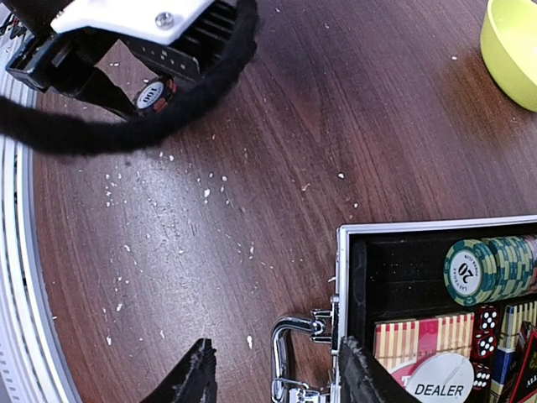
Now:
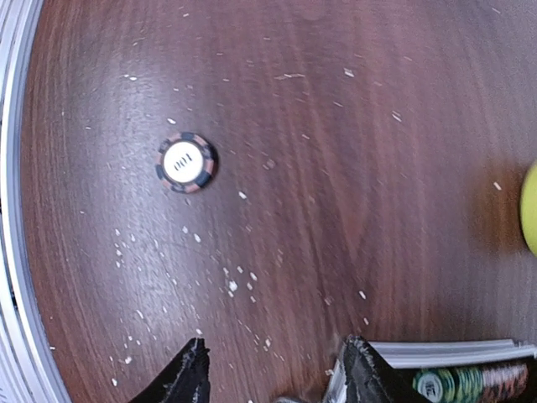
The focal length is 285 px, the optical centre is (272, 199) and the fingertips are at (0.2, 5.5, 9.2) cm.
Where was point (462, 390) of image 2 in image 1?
[504, 257]
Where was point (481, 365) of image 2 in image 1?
[520, 234]
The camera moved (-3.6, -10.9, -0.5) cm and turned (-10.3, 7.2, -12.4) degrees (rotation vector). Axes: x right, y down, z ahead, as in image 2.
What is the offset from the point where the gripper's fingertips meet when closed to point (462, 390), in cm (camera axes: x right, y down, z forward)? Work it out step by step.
In image 1: (504, 257)
Lens distortion: too large to triangulate
Depth ~ 14.6 cm
Right of the camera ~ 14.2 cm
Down from the camera ~ 14.3 cm
From the fingertips = (right, down, depth) - fingertips = (14.2, 14.3, 14.6) - (0.2, 5.5, 9.2) = (14.0, 8.8, 5.4) cm
Between the fingers? no
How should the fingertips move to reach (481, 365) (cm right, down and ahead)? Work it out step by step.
In image 1: (520, 234)
Lens distortion: too large to triangulate
Depth ~ 16.2 cm
Right of the camera ~ 17.1 cm
Down from the camera ~ 13.6 cm
From the fingertips = (right, down, depth) - fingertips = (17.1, 13.6, 16.2) - (0.2, 5.5, 9.2) = (16.9, 8.1, 7.0) cm
Between the fingers? no
